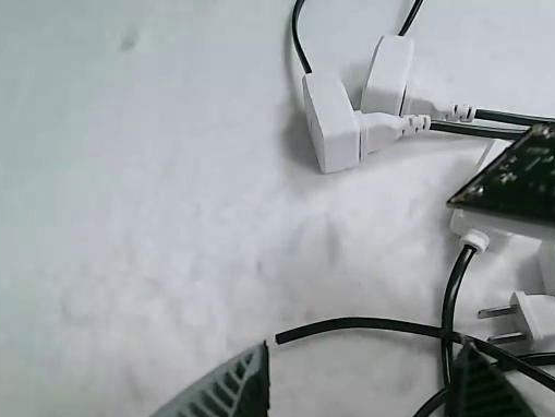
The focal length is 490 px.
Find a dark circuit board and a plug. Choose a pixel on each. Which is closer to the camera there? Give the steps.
Dark circuit board: at (531, 185), depth: about 11.4 cm
Plug: at (543, 317), depth: about 19.8 cm
Compare the depths: 11.4 < 19.8
Answer: dark circuit board
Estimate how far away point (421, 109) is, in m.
0.255
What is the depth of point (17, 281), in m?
0.251
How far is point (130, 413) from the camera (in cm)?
21.2
